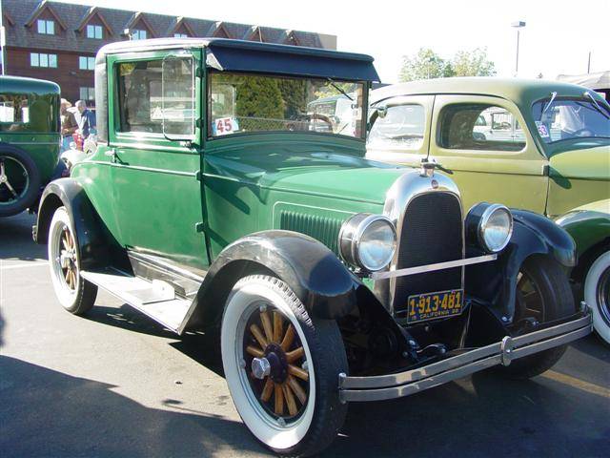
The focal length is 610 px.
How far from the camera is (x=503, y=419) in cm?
322

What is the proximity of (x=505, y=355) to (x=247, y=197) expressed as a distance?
162 cm

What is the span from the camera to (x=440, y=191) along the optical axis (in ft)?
10.0

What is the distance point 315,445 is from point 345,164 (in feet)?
5.57

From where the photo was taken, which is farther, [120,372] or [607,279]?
[607,279]

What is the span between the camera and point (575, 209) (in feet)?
15.3

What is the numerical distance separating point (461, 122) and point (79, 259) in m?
3.49

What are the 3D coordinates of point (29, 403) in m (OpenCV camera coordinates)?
(-1.48, 0.94, 3.30)

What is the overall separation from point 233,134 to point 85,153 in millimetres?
1803

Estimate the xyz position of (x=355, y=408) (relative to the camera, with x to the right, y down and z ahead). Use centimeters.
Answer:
(27, 97, 331)

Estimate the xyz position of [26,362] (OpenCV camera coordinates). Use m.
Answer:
(-1.76, 0.84, 3.86)

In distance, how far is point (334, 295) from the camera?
2.54 metres

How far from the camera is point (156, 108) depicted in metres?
3.96

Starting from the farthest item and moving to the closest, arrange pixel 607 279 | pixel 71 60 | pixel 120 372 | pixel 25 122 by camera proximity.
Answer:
pixel 71 60
pixel 25 122
pixel 607 279
pixel 120 372

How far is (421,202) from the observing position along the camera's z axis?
2.99 metres

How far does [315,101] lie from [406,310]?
5.43 feet

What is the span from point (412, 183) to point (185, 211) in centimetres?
156

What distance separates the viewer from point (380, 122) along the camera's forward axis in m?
6.25

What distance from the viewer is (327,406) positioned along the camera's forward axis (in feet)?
8.25

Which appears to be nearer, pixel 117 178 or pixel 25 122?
pixel 117 178

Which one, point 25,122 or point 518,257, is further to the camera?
point 25,122

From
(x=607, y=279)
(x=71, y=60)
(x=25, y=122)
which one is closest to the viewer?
(x=607, y=279)

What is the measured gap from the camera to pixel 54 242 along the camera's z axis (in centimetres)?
499
